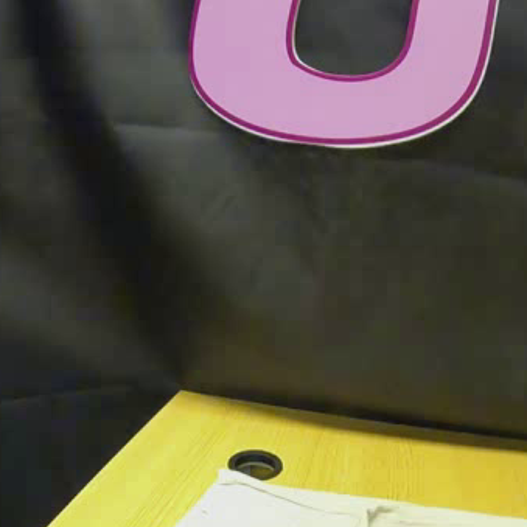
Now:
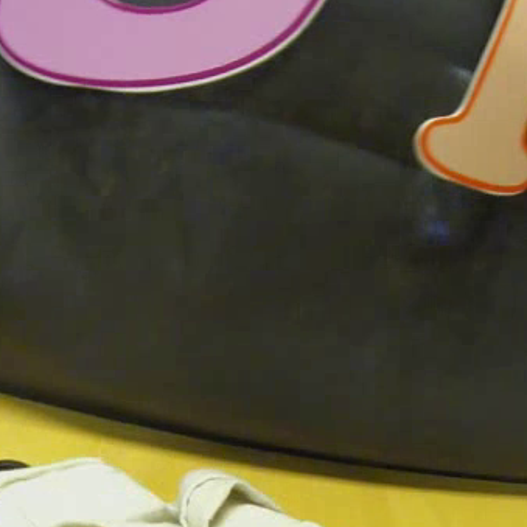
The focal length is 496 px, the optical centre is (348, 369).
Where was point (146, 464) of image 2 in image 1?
[362, 449]
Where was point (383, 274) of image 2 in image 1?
out of view
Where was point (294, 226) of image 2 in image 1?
[480, 245]
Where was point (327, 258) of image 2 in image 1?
[509, 270]
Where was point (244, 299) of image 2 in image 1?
[446, 306]
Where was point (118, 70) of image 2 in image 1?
[332, 130]
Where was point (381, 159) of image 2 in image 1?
out of view
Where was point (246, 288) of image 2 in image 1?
[446, 297]
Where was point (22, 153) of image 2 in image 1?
[245, 196]
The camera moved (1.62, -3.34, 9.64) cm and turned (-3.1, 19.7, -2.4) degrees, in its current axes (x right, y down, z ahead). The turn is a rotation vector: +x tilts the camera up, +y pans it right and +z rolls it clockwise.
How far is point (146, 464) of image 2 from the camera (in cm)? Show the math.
Match in image 1: (362, 449)
Lens distortion: too large to triangulate
Depth: about 44.7 cm
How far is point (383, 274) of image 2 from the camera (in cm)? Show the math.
Match in image 1: out of view, so can't triangulate
Depth: about 40.3 cm
